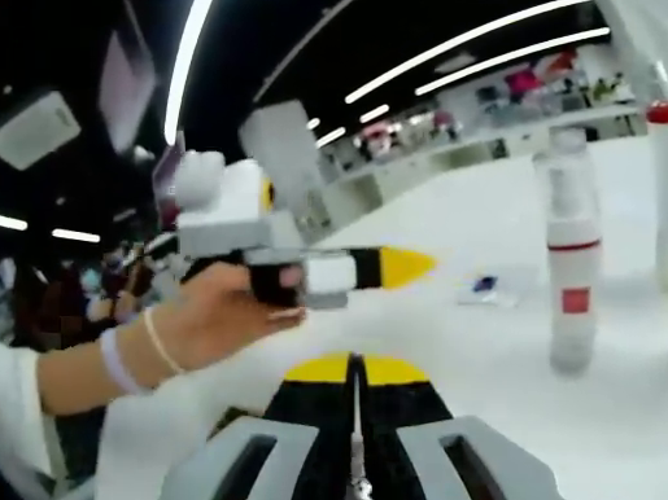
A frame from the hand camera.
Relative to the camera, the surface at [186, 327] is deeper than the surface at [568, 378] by 7.2 centimetres.
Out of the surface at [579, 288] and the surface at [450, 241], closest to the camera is the surface at [579, 288].
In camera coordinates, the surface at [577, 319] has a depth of 9.4 centimetres.
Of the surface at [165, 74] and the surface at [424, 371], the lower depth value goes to the surface at [424, 371].
